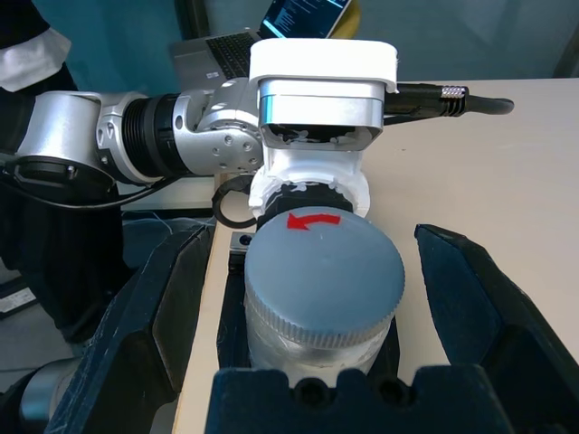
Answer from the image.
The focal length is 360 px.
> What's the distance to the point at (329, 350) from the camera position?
10.3 centimeters
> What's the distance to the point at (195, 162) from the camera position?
23.9 centimeters
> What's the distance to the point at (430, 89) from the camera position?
19.3 centimeters
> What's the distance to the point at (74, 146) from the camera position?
24.5 centimeters
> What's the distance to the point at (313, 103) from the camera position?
12.0 centimeters
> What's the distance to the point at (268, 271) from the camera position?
10.7 centimeters
